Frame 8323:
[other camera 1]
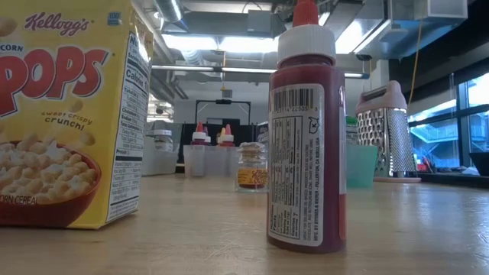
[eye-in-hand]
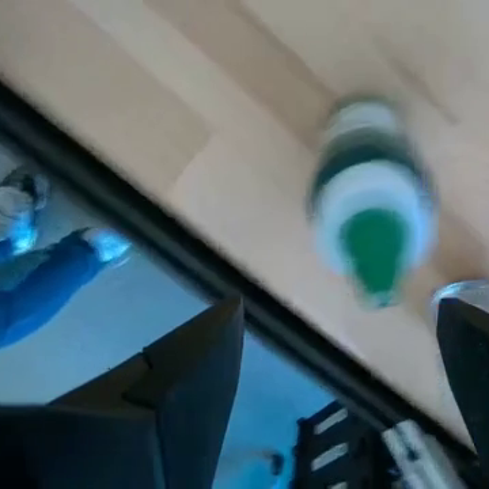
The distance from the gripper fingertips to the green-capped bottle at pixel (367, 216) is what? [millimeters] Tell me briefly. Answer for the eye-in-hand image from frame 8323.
Around 25 mm, I'd say.
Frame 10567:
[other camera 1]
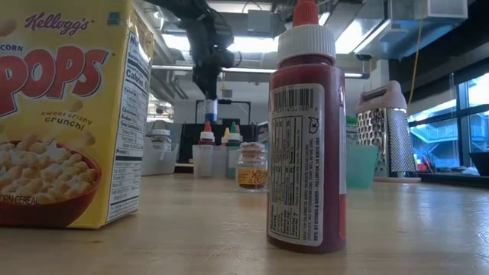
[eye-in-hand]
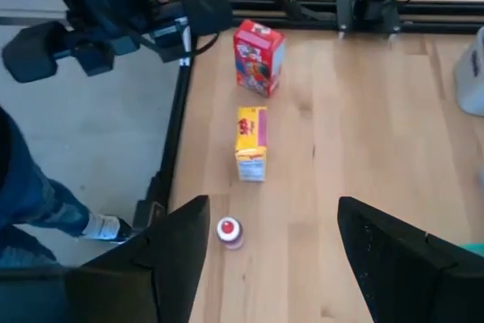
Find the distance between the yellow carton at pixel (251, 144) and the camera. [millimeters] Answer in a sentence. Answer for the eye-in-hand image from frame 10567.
It's about 375 mm away.
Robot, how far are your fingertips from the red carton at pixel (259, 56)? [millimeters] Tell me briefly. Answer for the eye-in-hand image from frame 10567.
Estimated at 398 mm.
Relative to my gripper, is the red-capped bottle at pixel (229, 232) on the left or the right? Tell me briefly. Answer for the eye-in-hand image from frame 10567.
Easy: left.
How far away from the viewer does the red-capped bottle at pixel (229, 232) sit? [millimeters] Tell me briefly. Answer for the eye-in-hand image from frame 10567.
Somewhere near 356 mm.
